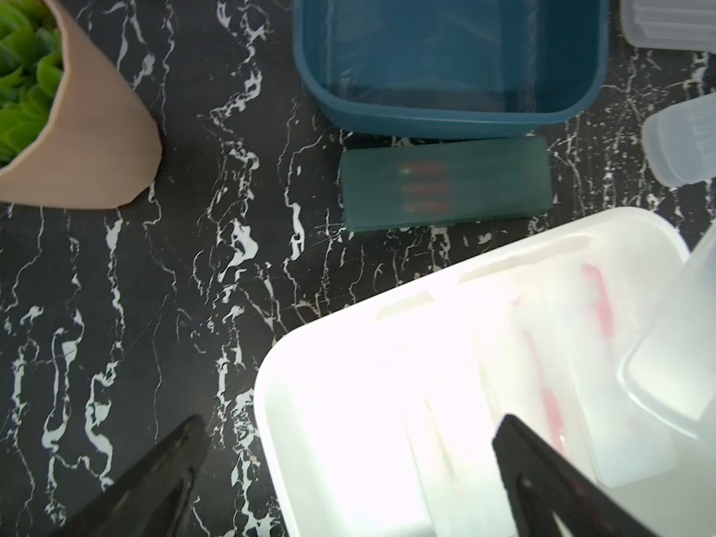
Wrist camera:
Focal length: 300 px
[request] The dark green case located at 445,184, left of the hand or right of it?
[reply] right
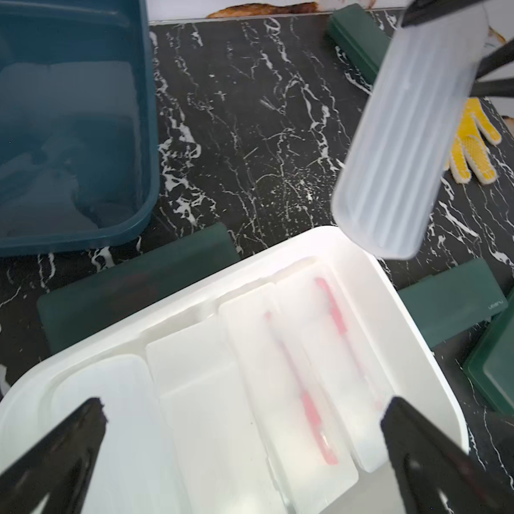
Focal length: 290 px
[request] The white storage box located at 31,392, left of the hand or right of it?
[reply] left
